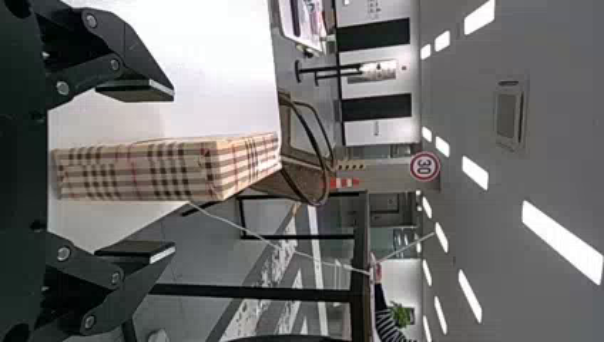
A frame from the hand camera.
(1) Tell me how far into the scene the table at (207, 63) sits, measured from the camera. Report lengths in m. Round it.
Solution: Maybe 0.4 meters.
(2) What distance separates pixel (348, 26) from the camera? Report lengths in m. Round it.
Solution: About 9.2 meters.
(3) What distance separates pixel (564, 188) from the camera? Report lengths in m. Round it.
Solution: I'd estimate 2.8 meters.
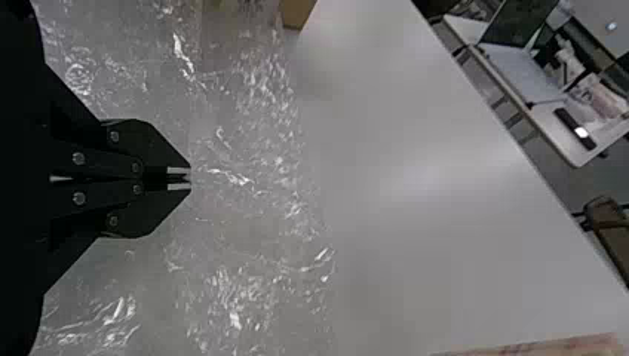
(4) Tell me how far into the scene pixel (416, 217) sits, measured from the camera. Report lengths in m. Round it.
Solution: Maybe 0.3 meters.
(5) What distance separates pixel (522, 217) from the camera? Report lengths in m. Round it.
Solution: About 0.4 meters.
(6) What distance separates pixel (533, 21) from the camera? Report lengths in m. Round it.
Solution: I'd estimate 1.1 meters.
